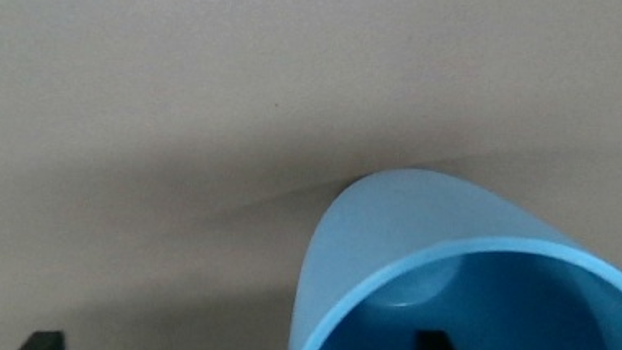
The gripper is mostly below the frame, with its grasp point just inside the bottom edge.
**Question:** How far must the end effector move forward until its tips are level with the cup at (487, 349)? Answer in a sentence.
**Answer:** The approach-axis offset between the TCP and the cup at (487, 349) is 1.6 cm.

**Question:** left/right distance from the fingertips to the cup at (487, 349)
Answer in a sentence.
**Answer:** The lateral offset of the cup at (487, 349) from the gripper fingertips is 7.0 cm right.

